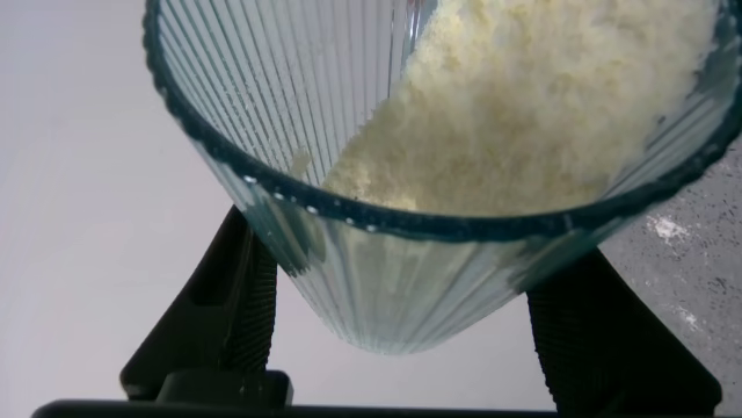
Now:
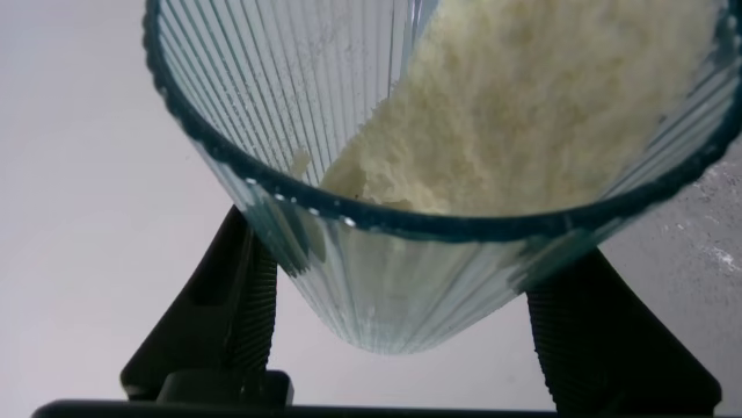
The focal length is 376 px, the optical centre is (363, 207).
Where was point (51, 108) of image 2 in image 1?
[16, 76]
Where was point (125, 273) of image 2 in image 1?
[70, 266]
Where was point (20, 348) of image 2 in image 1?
out of view
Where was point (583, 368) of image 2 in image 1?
on the gripper
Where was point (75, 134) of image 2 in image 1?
[40, 108]
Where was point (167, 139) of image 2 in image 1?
[142, 129]
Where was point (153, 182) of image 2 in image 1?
[118, 172]
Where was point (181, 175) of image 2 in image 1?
[150, 168]
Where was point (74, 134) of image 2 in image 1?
[38, 107]
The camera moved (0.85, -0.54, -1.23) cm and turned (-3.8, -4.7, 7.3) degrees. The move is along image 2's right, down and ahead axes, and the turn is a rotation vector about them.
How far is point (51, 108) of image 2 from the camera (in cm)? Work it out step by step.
Match in image 1: (16, 76)
Lens distortion: small
Without the rotation = (16, 76) rotated by (3.8, 4.7, -7.3) degrees = (49, 99)
Shift in y = 99 − 108 = -9 px, too small to triangulate
Depth ≈ 40.5 cm
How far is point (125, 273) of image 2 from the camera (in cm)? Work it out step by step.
Match in image 1: (70, 266)
Lens distortion: small
Without the rotation = (70, 266) rotated by (3.8, 4.7, -7.3) degrees = (127, 270)
Shift in y = 270 − 273 = -3 px, too small to triangulate
Depth ≈ 46.2 cm
